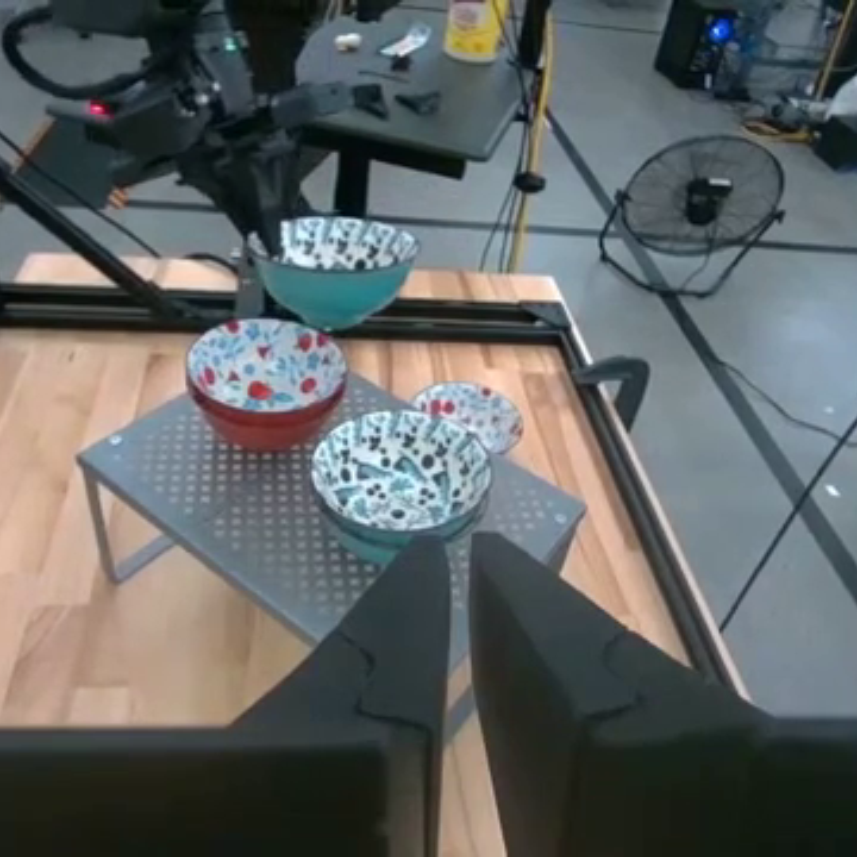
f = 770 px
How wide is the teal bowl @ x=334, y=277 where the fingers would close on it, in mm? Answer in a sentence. Edge to edge, the teal bowl @ x=334, y=277 spans 111 mm.
